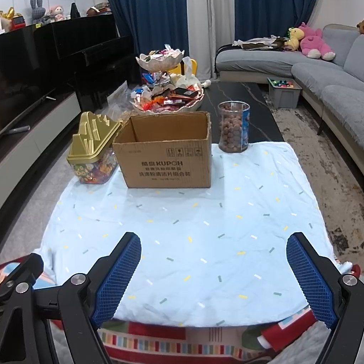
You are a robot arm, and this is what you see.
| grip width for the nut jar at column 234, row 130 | 9.0 cm. |
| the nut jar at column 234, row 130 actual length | 17.0 cm. |
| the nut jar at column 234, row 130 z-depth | 64.0 cm. |
